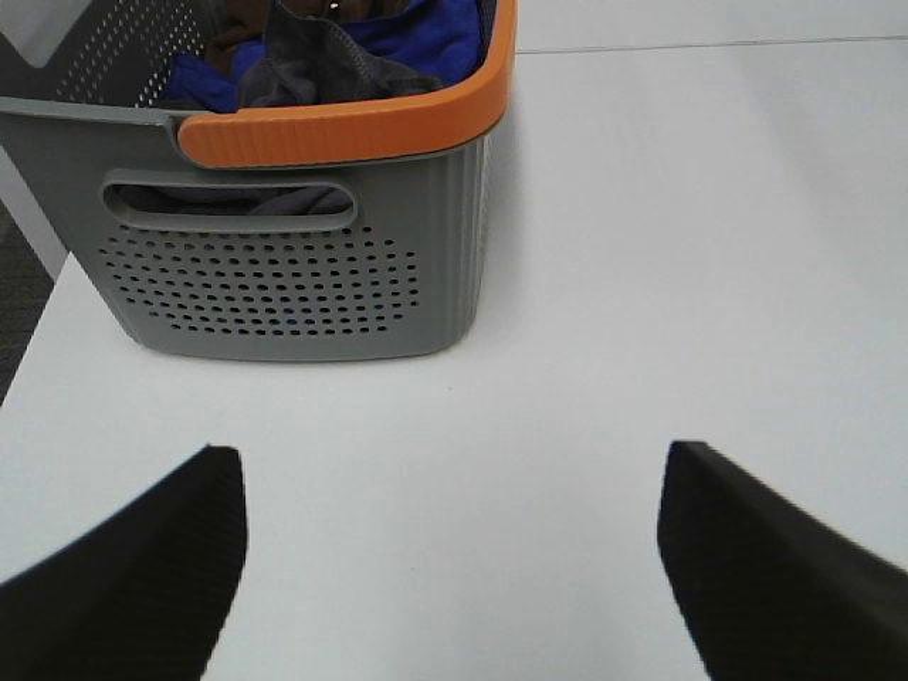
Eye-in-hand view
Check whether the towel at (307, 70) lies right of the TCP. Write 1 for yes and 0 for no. 0
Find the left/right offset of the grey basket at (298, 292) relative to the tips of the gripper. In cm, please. Left by 8.0 cm
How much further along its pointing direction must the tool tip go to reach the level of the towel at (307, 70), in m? 0.396 m
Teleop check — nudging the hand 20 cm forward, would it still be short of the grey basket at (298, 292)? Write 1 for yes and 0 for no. 1
